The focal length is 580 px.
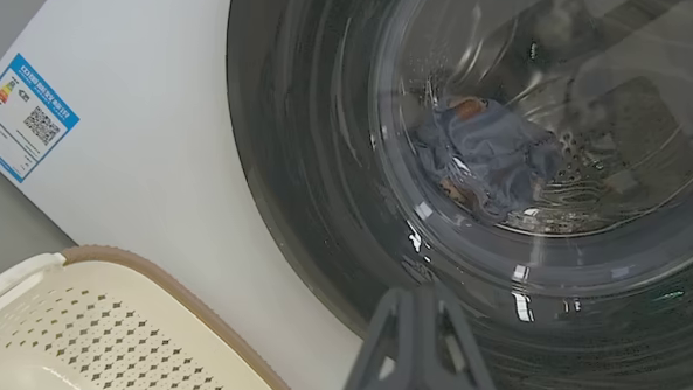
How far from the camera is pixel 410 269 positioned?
0.429 metres

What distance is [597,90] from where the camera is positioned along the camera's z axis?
38.4cm

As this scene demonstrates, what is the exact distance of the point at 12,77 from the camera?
486 mm

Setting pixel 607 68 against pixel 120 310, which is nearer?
pixel 607 68

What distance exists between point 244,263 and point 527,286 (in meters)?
0.239

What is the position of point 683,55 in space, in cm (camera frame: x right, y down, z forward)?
(21.6, -9.1, 34.3)

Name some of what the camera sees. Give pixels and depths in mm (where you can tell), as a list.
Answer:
- basket [153, 377]: 503 mm
- clothes [487, 150]

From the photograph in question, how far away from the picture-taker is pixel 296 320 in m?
0.523

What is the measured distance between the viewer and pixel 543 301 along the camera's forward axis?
1.410ft

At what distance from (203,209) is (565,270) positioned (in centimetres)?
29.6

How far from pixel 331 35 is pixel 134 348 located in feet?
0.993

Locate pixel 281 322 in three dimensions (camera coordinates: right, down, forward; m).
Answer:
(-0.057, 0.115, 0.529)

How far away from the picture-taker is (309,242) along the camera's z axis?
430 millimetres

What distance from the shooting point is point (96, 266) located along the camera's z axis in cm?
44.2

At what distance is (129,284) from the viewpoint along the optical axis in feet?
1.501

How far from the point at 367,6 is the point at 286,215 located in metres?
0.157

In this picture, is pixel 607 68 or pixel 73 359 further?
pixel 73 359
